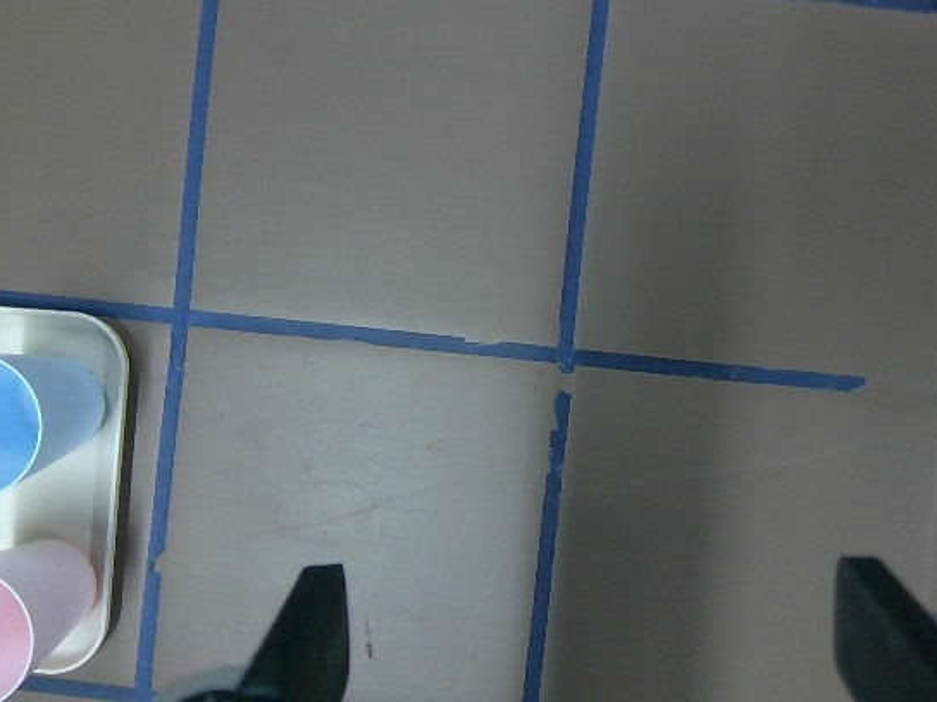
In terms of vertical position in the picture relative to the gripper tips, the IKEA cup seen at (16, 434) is further up.
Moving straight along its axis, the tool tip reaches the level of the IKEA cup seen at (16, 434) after 31 centimeters.
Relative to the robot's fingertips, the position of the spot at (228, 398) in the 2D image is higher.
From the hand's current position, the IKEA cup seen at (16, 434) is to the left.
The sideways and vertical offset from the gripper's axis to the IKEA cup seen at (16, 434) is 32 centimeters to the left and 6 centimeters down.
